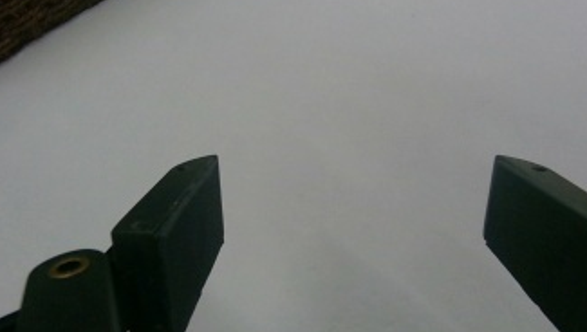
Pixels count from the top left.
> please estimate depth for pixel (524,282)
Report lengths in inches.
3.3 inches.
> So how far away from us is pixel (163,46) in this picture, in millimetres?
275 millimetres.
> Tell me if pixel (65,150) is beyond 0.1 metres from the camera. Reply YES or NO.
YES.
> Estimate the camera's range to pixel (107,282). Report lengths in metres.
0.062 metres.
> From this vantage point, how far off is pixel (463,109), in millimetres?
203 millimetres.
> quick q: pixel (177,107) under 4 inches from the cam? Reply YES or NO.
NO.
